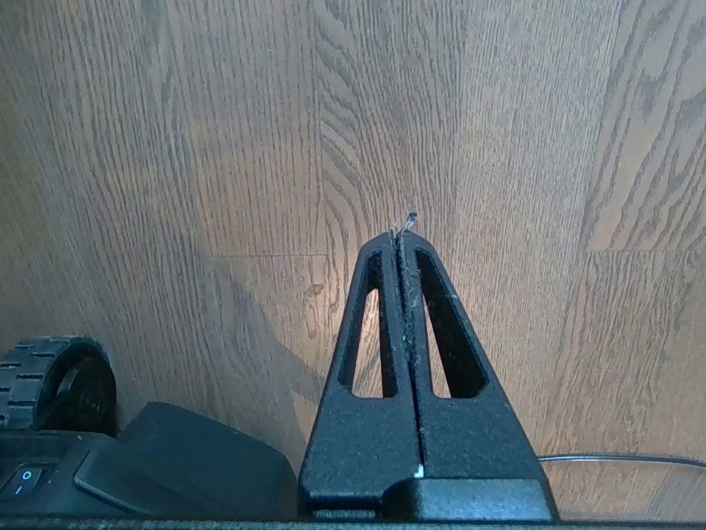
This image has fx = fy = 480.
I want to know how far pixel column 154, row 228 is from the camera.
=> Looks like 471 mm.
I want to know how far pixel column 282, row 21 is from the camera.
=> Looks like 391 mm.
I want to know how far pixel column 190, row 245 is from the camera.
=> Looks like 477 mm.
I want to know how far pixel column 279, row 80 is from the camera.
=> Looks like 410 mm.
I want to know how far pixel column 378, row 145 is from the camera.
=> Looks like 428 mm.
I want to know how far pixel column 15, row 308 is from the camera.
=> Looks like 516 mm.
